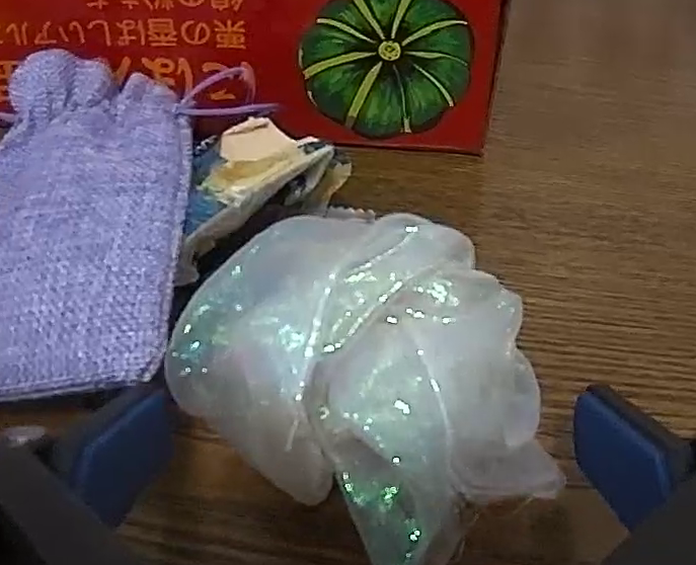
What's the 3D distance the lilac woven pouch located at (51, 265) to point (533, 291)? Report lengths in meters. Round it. Point (533, 291) lies at a distance from the lilac woven pouch located at (51, 265) of about 0.14 meters.
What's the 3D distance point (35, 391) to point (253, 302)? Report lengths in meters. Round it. Point (253, 302) lies at a distance from point (35, 391) of about 0.07 meters.
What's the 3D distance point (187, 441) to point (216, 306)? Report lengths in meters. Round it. Point (216, 306) lies at a distance from point (187, 441) of about 0.05 meters.
